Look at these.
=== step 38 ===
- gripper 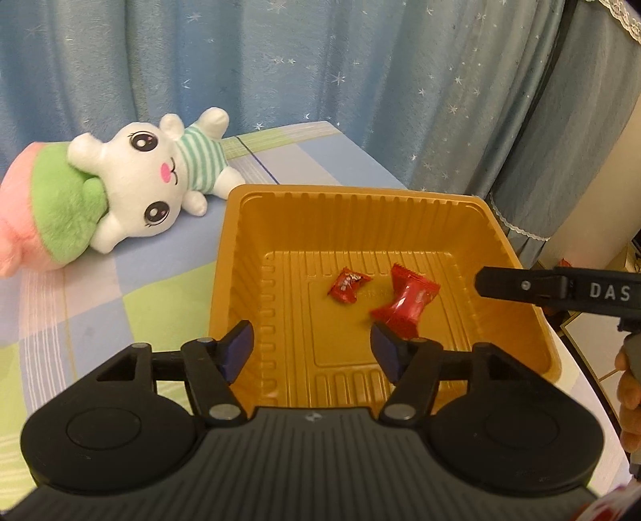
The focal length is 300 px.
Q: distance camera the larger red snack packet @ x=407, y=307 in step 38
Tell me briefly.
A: Its depth is about 24.1 cm.
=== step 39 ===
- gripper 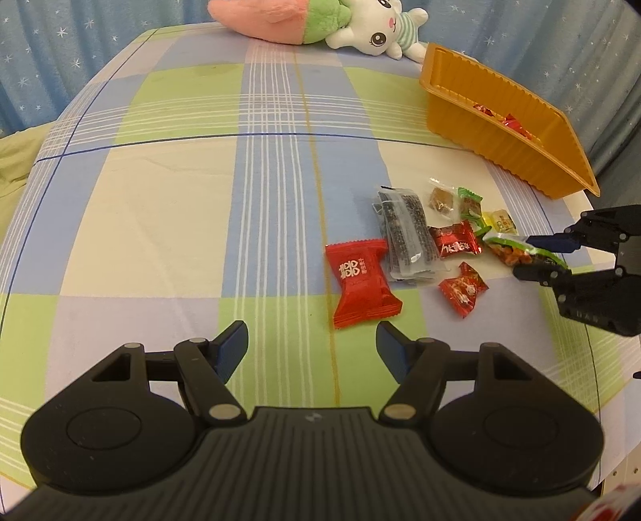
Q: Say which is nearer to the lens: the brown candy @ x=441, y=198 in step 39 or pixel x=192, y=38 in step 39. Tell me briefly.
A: The brown candy @ x=441, y=198 in step 39 is closer to the camera.
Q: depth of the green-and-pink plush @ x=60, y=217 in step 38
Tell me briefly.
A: Depth: 20.2 cm.
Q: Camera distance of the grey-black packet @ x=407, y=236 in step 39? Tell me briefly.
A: The depth is 22.2 cm.
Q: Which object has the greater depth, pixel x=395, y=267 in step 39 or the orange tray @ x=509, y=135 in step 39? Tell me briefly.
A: Looks like the orange tray @ x=509, y=135 in step 39.
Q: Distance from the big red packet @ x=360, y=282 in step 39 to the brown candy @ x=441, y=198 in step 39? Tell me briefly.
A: Somewhere around 13.4 cm.
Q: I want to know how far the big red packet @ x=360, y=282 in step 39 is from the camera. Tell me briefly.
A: 19.6 cm, roughly.
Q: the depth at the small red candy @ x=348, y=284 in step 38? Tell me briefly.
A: Roughly 26.7 cm.
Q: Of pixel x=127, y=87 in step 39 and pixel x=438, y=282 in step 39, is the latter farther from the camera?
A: No
